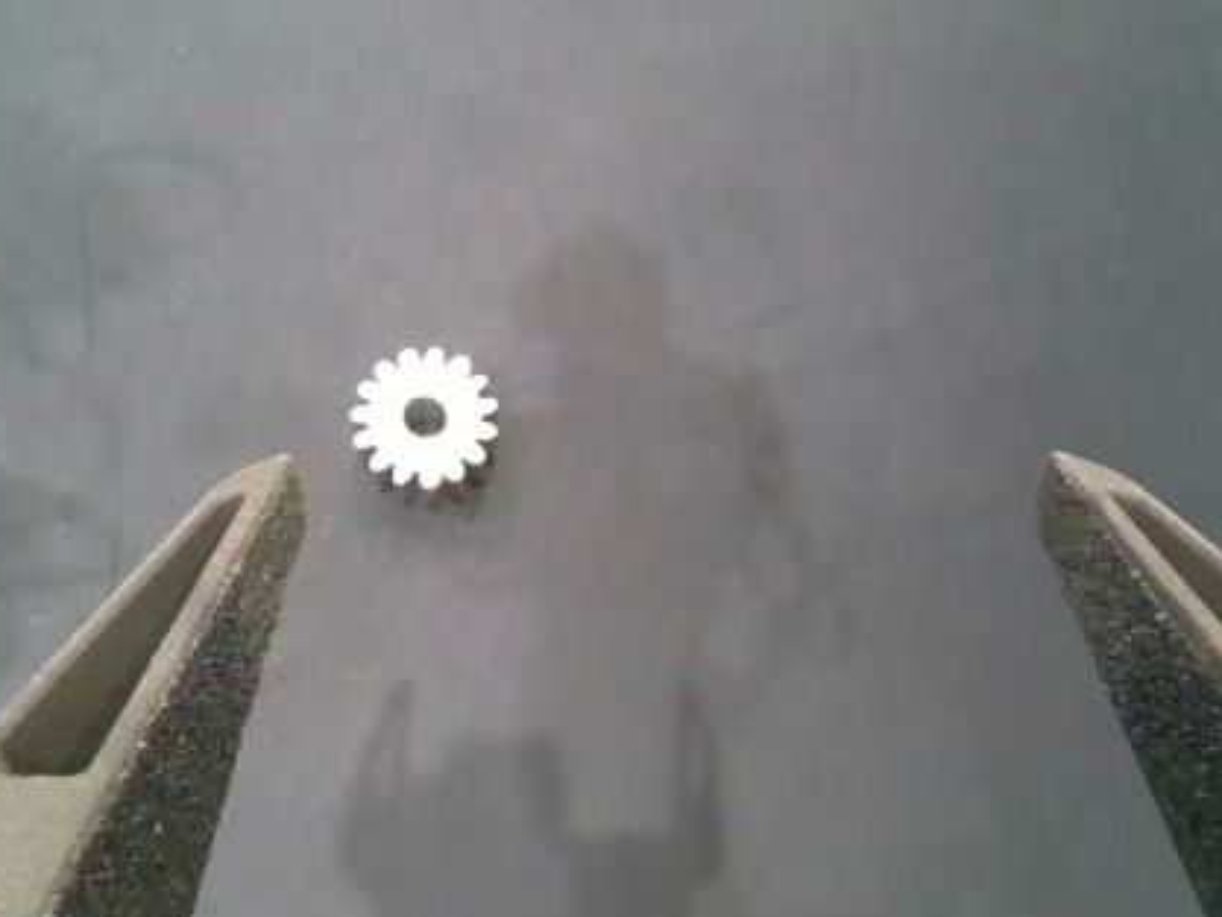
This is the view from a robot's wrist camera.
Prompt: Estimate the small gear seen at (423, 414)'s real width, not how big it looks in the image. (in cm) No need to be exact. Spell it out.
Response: five centimetres

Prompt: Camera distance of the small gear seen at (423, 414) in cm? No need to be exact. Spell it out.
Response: thirty-five centimetres

